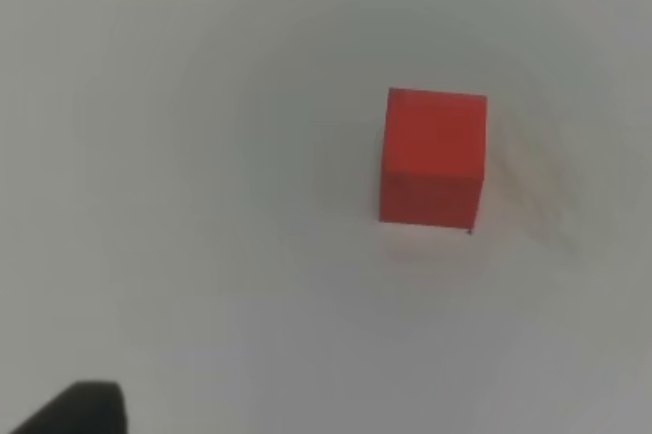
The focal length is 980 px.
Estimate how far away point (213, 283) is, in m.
0.38
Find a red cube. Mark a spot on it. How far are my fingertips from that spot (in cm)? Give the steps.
Where the fingertips would meet: at (447, 412), depth ≈ 12.4 cm
Red cube: at (431, 157), depth ≈ 35.4 cm
Forward = object depth − fingertip depth = 35.4 − 12.4 = 23.0 cm
Right of the fingertips ≈ 0.1 cm
Down from the fingertips ≈ -3.6 cm
Total distance = √(forward² + right² + down²) = √(23.0² + 0.1² + (-3.6)²) = 23.3 cm
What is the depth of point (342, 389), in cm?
35.7
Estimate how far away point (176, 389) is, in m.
0.35
